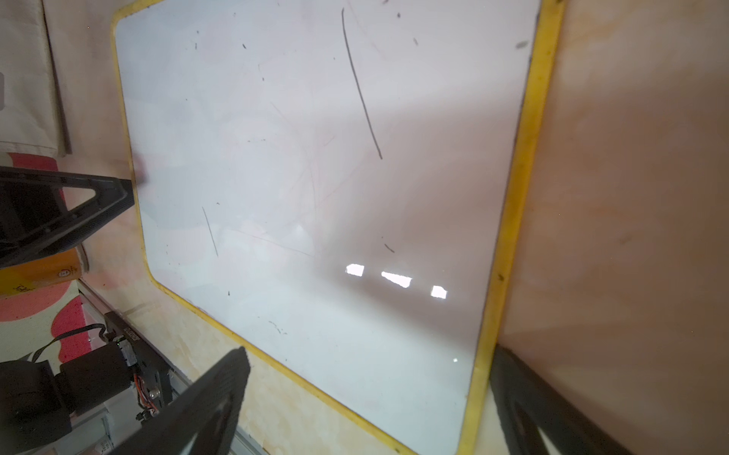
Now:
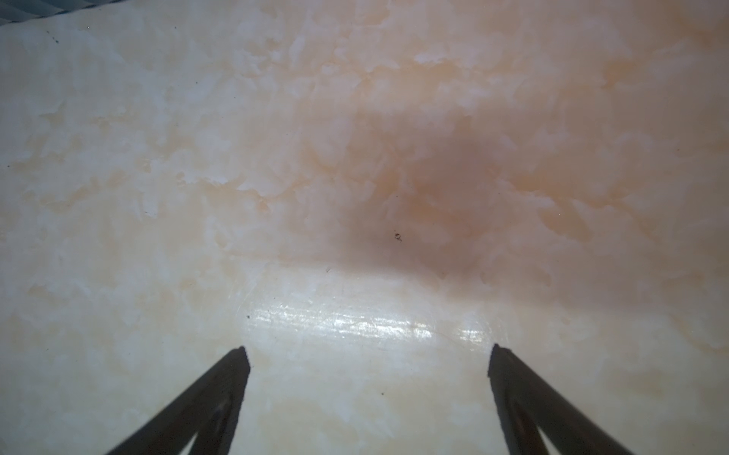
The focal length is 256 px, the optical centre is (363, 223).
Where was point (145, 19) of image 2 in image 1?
out of view
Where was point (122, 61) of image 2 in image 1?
out of view
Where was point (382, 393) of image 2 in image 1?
out of view
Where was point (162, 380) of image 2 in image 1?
[300, 351]
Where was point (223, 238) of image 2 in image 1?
[385, 164]
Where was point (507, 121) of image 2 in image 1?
out of view
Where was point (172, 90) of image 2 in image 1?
out of view
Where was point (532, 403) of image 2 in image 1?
on the gripper
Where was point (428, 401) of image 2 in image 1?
out of view
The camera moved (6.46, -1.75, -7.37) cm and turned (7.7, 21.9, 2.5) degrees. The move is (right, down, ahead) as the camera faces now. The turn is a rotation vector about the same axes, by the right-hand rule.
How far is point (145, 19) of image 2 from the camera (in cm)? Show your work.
Match in image 1: out of view, so can't triangulate
Estimated depth ≈ 17.1 cm
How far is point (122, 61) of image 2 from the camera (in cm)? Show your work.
Match in image 1: out of view, so can't triangulate
Estimated depth ≈ 17.6 cm
